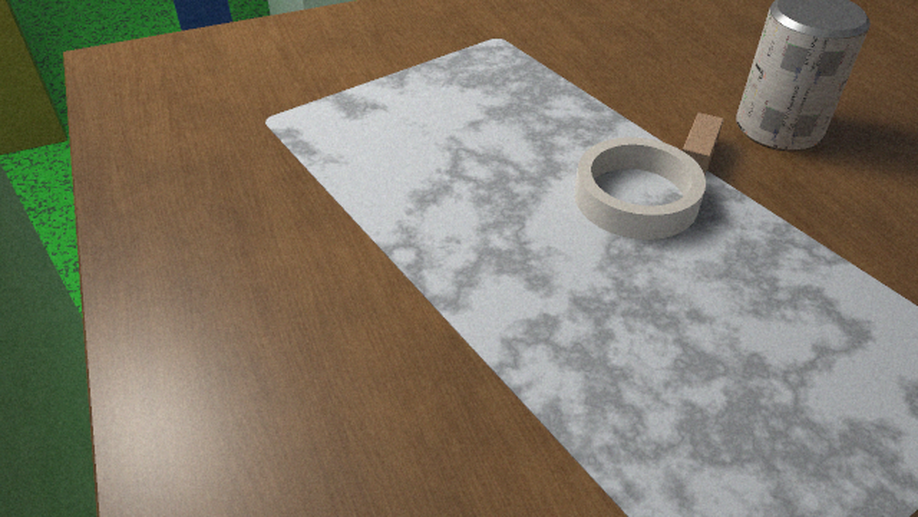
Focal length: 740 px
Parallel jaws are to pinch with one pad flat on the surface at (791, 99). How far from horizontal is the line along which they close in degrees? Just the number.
0

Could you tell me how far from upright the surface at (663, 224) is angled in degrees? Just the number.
0

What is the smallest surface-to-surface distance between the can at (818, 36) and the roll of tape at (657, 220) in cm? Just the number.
8.7

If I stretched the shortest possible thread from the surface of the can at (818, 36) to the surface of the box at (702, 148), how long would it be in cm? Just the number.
2.5

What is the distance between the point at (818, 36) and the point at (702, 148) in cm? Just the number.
11.4

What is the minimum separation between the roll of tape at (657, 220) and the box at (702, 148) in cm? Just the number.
0.5

